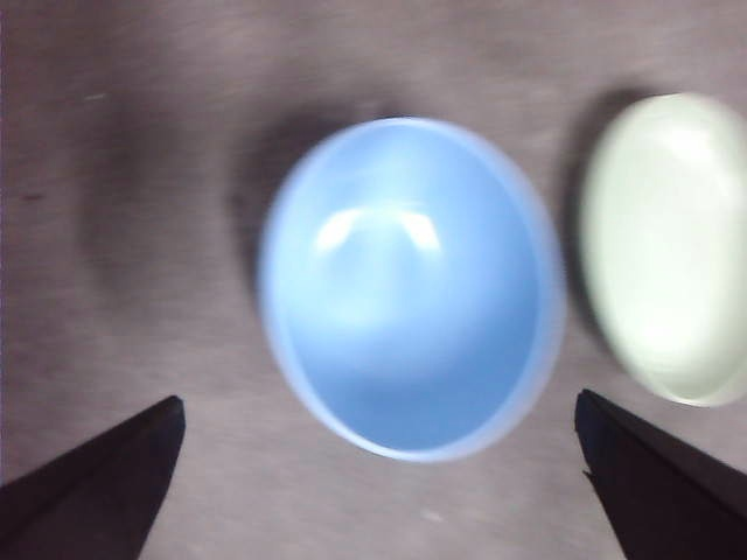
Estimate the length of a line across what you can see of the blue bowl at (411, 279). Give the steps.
Actual span ≈ 14.0 cm
Edges: (382, 120), (439, 460)
Apparent span = √((439 - 382)² + (460 - 120)²) = 345 px
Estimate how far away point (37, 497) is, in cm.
8.0
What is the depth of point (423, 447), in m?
0.214
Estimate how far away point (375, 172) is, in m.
0.240
